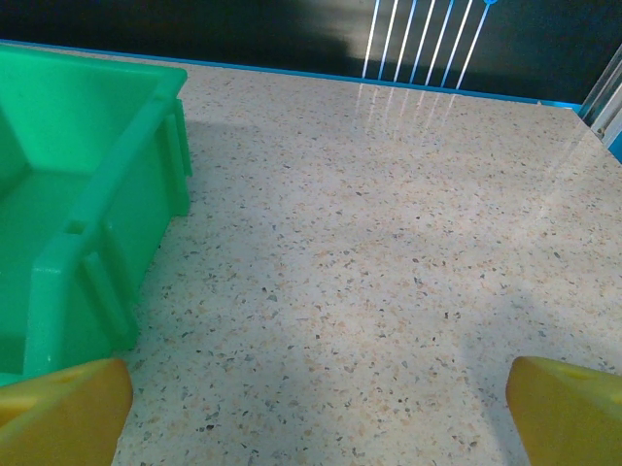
Along the camera's viewing axis, the spot at (x=317, y=431) is 0.160 m out.
In camera coordinates, the spot at (x=79, y=279) has a depth of 0.120 m.
The picture puts the spot at (x=418, y=200) at a depth of 0.273 m.
